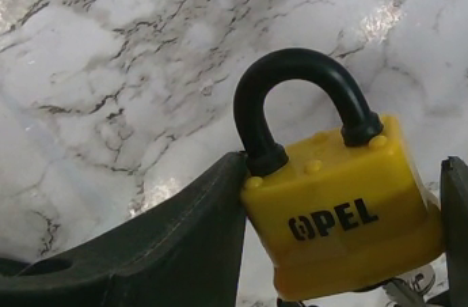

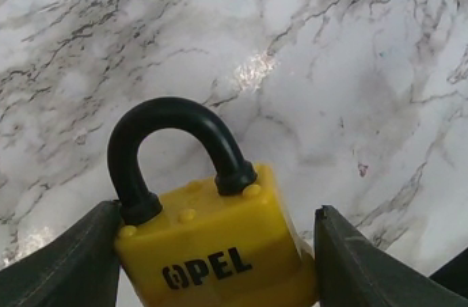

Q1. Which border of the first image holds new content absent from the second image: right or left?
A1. Left

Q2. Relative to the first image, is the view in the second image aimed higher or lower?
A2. Higher

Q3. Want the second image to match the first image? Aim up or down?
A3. Down

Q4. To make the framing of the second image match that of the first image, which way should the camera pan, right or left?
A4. Left

